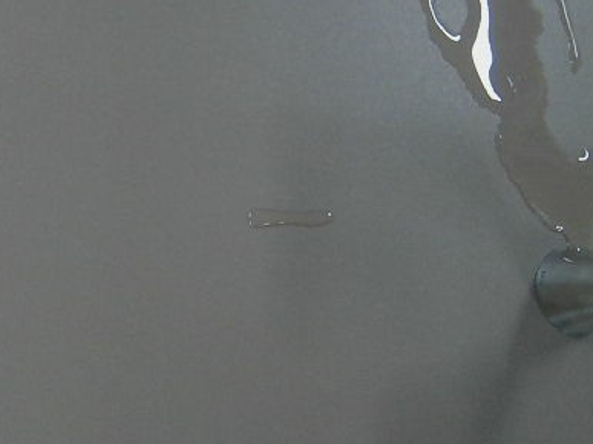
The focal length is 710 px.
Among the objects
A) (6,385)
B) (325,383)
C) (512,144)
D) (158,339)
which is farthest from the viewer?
(512,144)

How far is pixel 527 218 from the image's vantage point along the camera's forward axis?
1.117 feet

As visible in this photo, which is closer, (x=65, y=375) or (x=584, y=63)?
(x=65, y=375)

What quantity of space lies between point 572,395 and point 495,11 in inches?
7.22

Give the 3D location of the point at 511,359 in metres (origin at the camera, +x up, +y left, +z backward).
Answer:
(-0.061, -0.095, -0.327)

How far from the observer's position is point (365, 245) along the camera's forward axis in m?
0.311

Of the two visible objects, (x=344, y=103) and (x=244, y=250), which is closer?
(x=244, y=250)

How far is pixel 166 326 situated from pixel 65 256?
48 mm

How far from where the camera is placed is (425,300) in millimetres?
317

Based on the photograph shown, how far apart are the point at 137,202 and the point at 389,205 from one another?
0.111 metres

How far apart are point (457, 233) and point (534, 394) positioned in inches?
3.10

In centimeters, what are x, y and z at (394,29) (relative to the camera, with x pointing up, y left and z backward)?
(8.9, -4.5, -33.2)

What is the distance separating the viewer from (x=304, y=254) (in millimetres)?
301

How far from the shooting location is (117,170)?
0.279 meters

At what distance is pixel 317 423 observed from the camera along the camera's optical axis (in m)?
0.292

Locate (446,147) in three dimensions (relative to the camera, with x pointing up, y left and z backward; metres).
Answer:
(0.034, -0.068, -0.332)

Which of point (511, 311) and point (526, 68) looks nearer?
point (511, 311)

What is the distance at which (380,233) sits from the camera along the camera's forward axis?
0.314m

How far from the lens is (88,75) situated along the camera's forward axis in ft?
0.921

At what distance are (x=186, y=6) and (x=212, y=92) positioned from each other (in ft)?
0.128

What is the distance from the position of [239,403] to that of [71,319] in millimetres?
74

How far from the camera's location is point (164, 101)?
290 millimetres

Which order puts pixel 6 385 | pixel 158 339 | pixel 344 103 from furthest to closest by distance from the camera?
pixel 344 103, pixel 158 339, pixel 6 385
